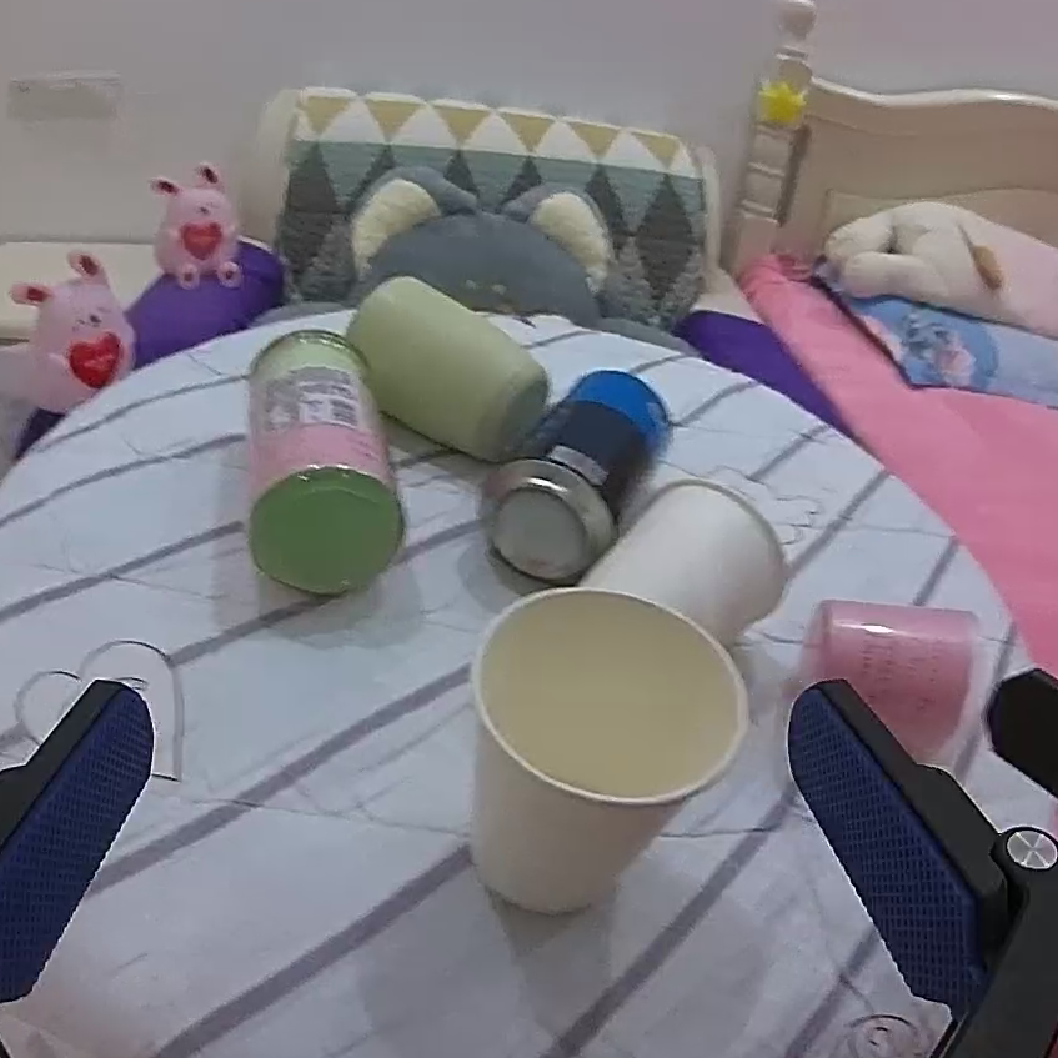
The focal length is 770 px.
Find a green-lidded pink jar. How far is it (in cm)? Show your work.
Position in the image: (326, 525)
Edge pixels: (249, 462), (390, 462)
Apparent span = 390 - 249 = 141 px
Real span ~ 5.9 cm
Depth = focal length * real span / apparent span = 770 * 5.9 / 141 = 32.2 cm
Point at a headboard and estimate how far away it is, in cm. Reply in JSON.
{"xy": [1047, 170], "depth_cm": 116.2}
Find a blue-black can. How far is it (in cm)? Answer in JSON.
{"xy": [561, 491], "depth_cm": 32.4}
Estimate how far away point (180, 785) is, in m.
0.232
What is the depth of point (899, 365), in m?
1.006
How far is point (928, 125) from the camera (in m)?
1.139
